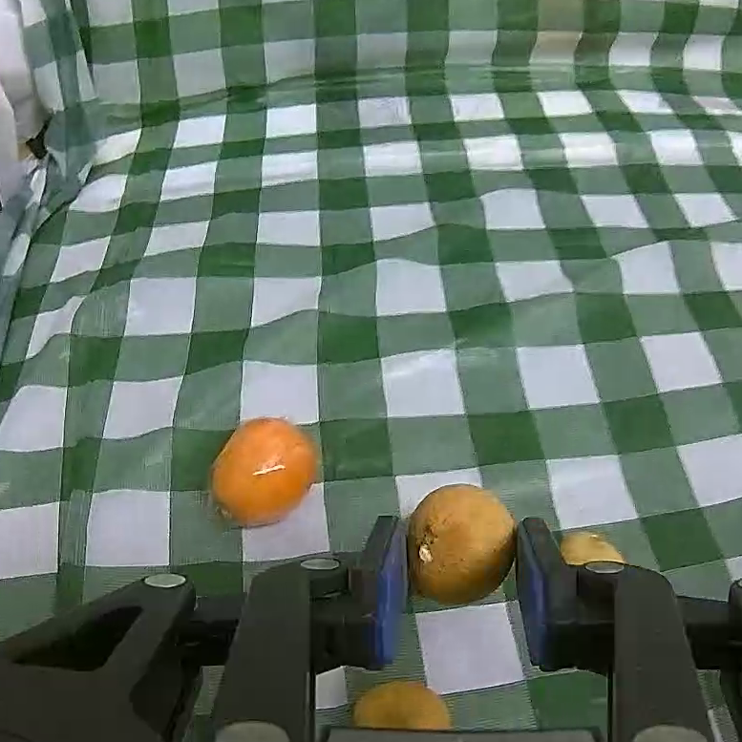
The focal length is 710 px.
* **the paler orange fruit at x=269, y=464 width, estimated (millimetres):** 34
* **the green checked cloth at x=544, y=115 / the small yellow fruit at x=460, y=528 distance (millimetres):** 382
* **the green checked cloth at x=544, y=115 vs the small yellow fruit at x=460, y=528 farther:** green checked cloth
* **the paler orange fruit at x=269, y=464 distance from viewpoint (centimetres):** 25
